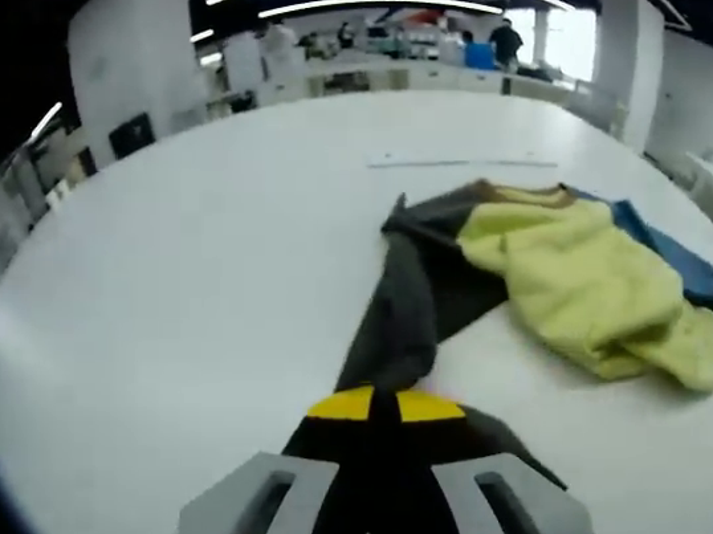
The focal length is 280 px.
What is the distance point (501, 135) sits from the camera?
425 mm

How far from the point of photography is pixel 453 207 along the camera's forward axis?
237mm

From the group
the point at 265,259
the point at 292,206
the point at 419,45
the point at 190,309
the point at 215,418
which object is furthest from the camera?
the point at 419,45

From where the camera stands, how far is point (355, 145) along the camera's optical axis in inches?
16.27

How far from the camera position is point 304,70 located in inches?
66.96

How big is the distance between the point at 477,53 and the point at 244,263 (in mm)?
2505

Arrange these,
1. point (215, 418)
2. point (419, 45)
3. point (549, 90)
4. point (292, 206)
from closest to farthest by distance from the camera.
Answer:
point (215, 418) < point (292, 206) < point (549, 90) < point (419, 45)

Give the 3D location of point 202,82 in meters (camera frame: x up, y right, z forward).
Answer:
(1.352, -1.175, 1.528)

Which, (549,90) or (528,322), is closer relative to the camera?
(528,322)

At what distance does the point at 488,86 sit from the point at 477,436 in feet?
7.919

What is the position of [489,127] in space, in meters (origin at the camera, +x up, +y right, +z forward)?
(0.274, 0.253, 0.458)

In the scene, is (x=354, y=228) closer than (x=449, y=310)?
No

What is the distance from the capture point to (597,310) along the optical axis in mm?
138

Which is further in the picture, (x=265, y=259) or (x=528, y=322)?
(x=265, y=259)

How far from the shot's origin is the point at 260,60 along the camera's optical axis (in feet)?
4.948

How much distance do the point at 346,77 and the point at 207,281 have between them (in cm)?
452.0

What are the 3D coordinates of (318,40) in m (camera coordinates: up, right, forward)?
(4.112, -0.797, 3.893)

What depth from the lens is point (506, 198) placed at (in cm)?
25.2

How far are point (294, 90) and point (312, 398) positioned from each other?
2079mm

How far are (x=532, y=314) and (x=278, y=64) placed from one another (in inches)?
83.97

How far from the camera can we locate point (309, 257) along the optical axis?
0.232 metres

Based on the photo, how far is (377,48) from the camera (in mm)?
4066

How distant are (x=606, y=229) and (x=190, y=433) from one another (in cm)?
39.5
